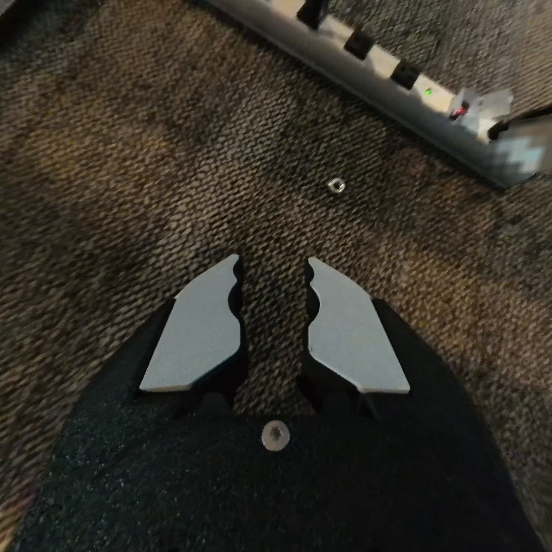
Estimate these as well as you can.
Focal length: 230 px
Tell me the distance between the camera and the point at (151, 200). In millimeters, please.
244

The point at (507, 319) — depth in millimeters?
268

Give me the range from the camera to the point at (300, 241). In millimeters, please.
254

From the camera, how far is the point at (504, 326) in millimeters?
266

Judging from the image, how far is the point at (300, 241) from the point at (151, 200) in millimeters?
164

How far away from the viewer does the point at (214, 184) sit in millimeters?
255

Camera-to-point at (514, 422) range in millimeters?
248

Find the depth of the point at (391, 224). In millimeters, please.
272

